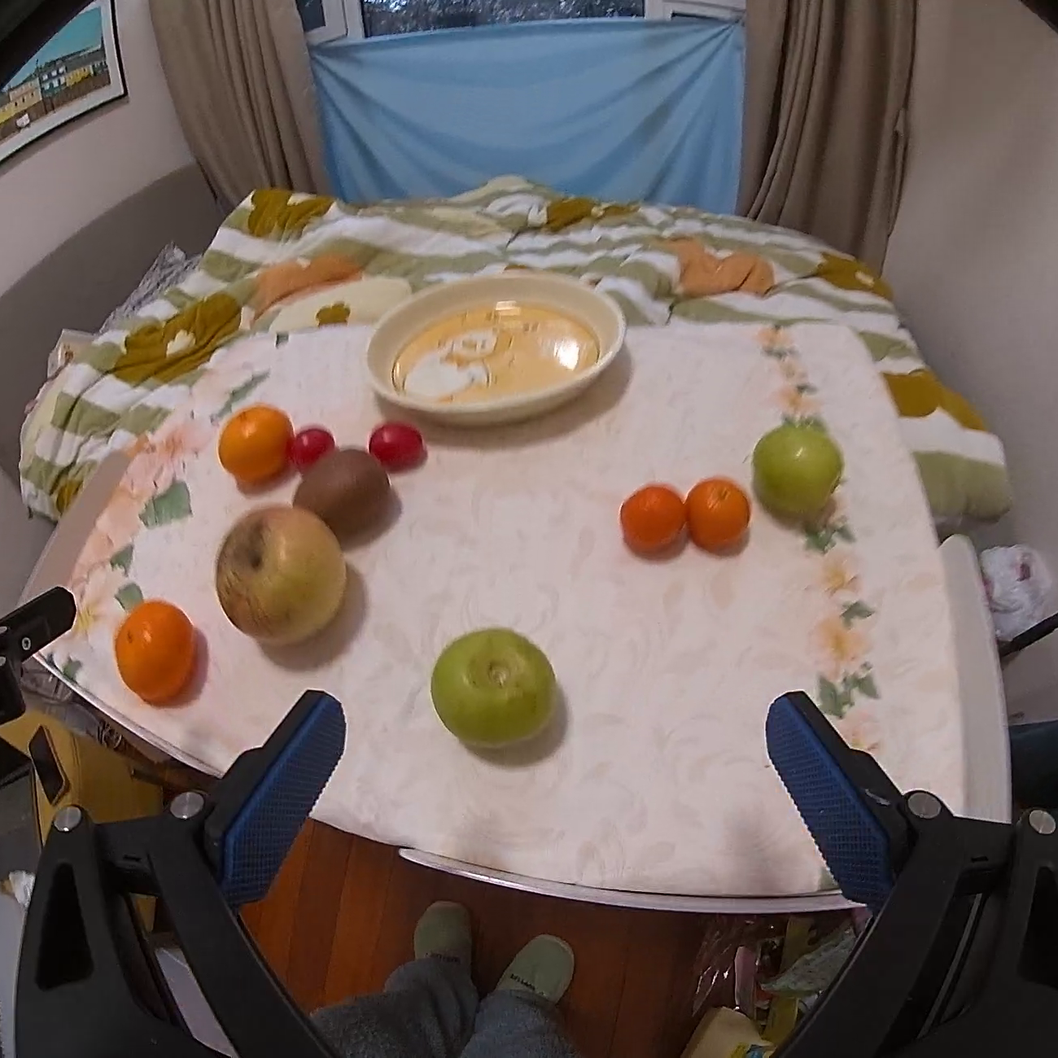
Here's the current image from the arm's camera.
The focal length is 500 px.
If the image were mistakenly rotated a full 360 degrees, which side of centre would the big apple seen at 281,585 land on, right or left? Left.
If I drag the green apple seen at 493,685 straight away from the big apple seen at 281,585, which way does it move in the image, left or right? Right.
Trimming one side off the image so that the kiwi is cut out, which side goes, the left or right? Left.
